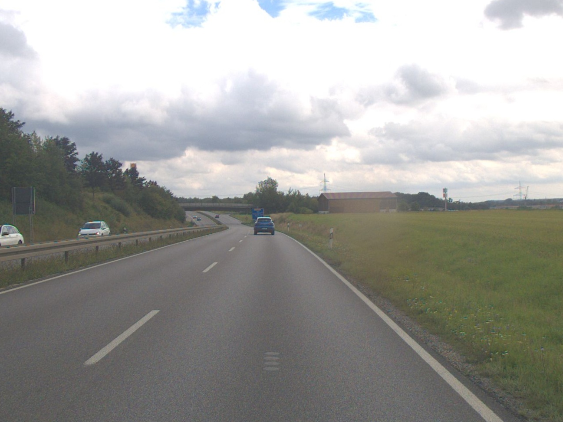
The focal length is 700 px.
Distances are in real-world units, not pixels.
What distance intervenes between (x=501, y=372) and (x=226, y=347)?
3.07 metres

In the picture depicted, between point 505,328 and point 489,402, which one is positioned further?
point 505,328

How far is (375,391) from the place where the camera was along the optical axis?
6.11m

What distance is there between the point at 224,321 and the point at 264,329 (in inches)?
39.3

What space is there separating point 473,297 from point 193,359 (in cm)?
771

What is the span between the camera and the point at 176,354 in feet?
25.4

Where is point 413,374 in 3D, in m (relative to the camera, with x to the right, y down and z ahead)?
(1.29, 1.53, 6.81)

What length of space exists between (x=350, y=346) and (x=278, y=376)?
1.85m

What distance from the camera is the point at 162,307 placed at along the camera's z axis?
11.8 metres

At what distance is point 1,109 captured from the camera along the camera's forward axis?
7528 cm

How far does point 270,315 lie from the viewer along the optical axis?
10824 mm

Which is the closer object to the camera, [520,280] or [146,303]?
[146,303]

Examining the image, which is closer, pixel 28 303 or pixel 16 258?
pixel 28 303

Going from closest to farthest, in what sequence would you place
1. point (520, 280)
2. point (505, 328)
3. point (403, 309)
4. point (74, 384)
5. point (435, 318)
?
point (74, 384)
point (505, 328)
point (435, 318)
point (403, 309)
point (520, 280)

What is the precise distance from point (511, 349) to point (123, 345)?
14.7 ft

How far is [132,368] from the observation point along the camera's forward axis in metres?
7.03

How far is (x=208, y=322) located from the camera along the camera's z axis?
10.2m

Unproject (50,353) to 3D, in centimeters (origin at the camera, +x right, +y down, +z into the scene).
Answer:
(-257, 151, 783)

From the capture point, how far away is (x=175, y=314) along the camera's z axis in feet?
36.1

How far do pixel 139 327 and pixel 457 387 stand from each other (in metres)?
4.90

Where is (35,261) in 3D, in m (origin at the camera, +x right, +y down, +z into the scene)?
(-6.73, 1.32, 19.35)

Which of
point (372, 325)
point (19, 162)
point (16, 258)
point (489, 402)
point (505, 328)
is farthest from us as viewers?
point (19, 162)

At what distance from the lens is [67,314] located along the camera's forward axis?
11.0m
